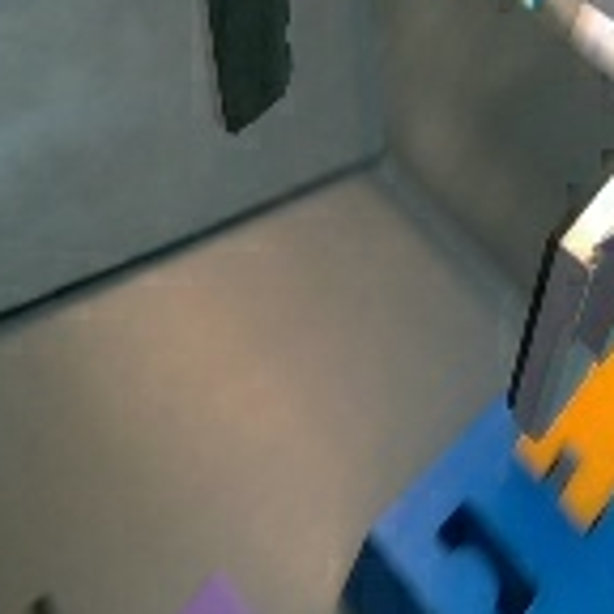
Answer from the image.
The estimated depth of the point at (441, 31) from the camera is 56.9cm.
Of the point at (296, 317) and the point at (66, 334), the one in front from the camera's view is the point at (66, 334).
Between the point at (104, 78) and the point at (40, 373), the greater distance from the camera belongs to the point at (104, 78).
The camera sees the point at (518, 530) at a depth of 34.3cm.
